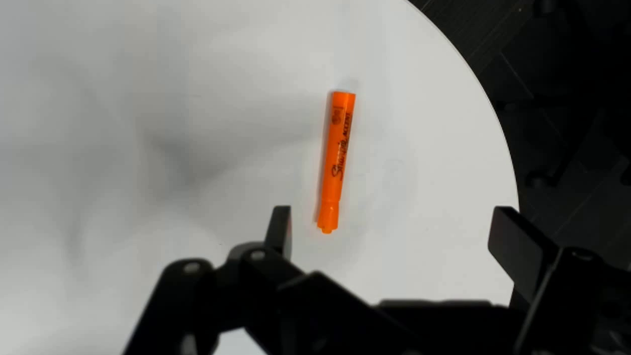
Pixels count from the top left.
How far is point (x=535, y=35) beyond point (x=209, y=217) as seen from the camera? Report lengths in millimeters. 922 mm
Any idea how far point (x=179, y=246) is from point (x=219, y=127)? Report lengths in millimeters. 102 mm
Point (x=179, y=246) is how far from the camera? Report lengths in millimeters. 300 mm
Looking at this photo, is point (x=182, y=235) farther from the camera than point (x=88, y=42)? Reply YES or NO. YES
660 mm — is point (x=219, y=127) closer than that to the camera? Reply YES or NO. YES
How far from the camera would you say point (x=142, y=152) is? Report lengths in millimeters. 275 mm
